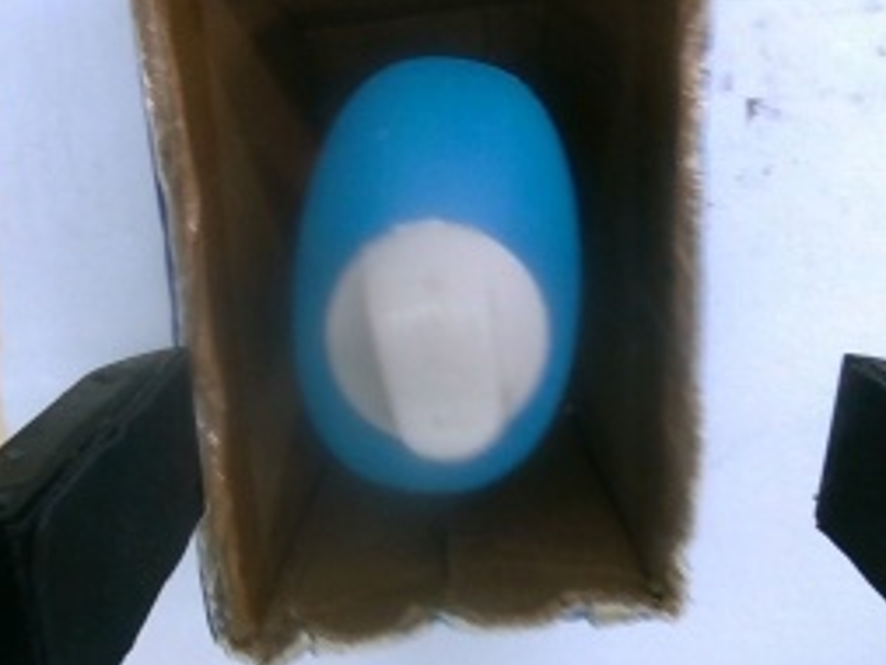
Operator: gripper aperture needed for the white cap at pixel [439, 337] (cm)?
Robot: Around 3.3 cm, I'd say.
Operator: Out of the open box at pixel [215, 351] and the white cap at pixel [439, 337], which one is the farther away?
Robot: the open box
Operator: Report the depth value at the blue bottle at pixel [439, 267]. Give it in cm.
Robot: 10.6 cm or so.
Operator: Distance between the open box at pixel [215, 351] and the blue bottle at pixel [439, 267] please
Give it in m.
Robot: About 0.062 m, straight-line.
